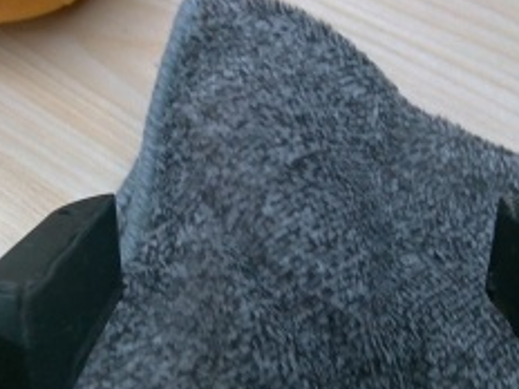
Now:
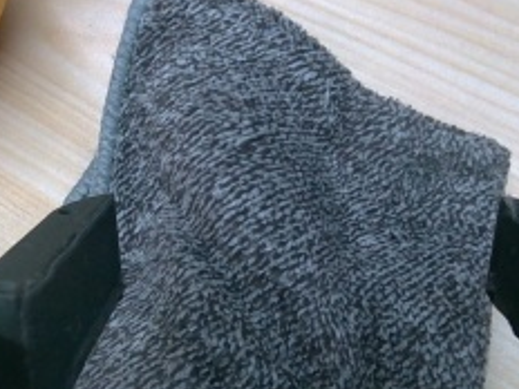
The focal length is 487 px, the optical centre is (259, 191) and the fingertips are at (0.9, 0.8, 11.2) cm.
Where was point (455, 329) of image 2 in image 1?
[503, 354]
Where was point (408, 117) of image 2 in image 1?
[457, 137]
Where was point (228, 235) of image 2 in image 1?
[278, 254]
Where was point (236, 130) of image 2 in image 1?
[287, 146]
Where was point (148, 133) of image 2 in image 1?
[193, 144]
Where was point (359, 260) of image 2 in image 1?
[403, 280]
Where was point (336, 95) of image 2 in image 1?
[384, 111]
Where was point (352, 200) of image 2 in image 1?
[396, 218]
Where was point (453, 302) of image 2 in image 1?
[500, 327]
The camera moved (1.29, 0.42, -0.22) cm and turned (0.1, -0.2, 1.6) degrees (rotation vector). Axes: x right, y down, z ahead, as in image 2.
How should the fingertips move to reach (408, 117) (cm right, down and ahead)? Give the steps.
In image 1: (457, 137)
Lens distortion: small
Without the rotation = (457, 137) rotated by (-0.1, 0.2, -1.6) degrees = (457, 132)
Disparity in x = 457 − 408 = 49 px
Pixels from centre = 457 − 259 = 198 px
Depth = (focal length × move right − pixels from centre × move ahead) / disparity = (487 × 1.29 − 198 × (-0.22)) / 49 = (628.23 − (-43.56)) / 49 = 671.79 / 49 = 13.7 cm
Right of the camera = (x − centre x) × depth / focal length = (408 − 259) × 13.7 / 487 = 4.2 cm
Down from the camera = (y − centre y) × depth / focal length = (117 − 191) × 13.7 / 487 = -2.1 cm
Offset = (right, down, depth) − fingertips = (4.2, -2.1, 13.7) − (0.9, 0.8, 11.2) = (3.3, -2.9, 2.5) cm
Would closing now pinch that exact spot? no
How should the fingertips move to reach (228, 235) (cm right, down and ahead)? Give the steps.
In image 1: (278, 254)
Lens distortion: small
Without the rotation = (278, 254) rotated by (-0.1, 0.2, -1.6) degrees = (281, 254)
Disparity in x = 281 − 228 = 53 px
Pixels from centre = 281 − 259 = 22 px
Depth = (focal length × move right − pixels from centre × move ahead) / disparity = (487 × 1.29 − 22 × (-0.22)) / 53 = (628.23 − (-4.84)) / 53 = 633.07 / 53 = 11.9 cm
Right of the camera = (x − centre x) × depth / focal length = (228 − 259) × 11.9 / 487 = -0.8 cm
Down from the camera = (y − centre y) × depth / focal length = (235 − 191) × 11.9 / 487 = 1.1 cm
Offset = (right, down, depth) − fingertips = (-0.8, 1.1, 11.9) − (0.9, 0.8, 11.2) = (-1.7, 0.3, 0.7) cm
Would closing now pinch that exact spot? maybe
